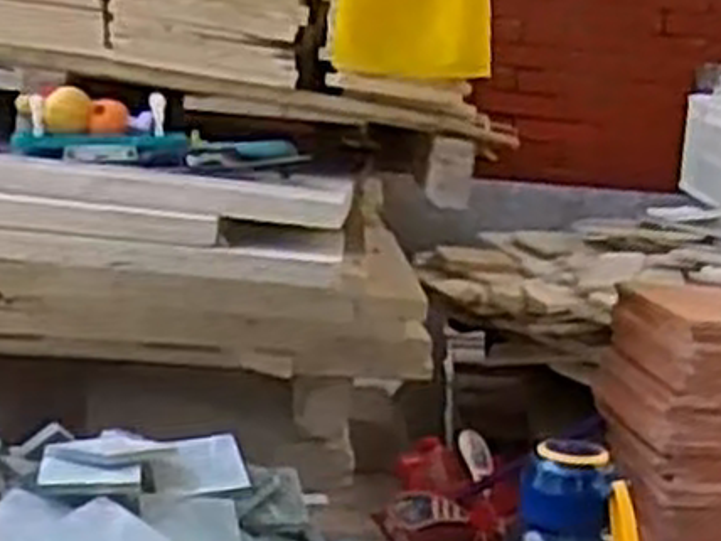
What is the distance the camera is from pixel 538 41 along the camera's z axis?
2.714 metres

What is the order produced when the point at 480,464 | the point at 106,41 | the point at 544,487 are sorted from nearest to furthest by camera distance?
the point at 544,487 → the point at 106,41 → the point at 480,464

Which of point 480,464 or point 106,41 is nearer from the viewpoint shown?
point 106,41

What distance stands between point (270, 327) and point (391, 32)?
308mm

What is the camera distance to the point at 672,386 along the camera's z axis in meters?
1.110

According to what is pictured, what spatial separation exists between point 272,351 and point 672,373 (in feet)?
1.202

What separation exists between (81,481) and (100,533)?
0.041 m

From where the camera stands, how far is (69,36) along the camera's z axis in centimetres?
108.2

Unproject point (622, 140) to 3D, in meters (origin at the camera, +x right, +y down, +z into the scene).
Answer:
(0.572, -0.285, 2.741)

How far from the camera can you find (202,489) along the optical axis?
27.84 inches

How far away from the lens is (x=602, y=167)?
2759 millimetres

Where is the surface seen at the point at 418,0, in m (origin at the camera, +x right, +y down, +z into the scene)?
(0.046, -0.211, 1.005)

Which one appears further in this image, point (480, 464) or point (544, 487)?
point (480, 464)

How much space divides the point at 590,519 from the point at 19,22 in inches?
23.97

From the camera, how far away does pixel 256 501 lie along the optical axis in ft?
2.329

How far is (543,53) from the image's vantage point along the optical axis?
8.931 ft

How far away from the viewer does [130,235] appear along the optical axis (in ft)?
3.095

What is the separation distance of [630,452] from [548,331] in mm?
344

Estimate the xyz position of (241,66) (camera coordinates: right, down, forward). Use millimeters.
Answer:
(-99, -172, 1100)

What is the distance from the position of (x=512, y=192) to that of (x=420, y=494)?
147.7 cm

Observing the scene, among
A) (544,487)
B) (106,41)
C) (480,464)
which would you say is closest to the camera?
(544,487)

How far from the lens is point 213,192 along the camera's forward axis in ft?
3.147
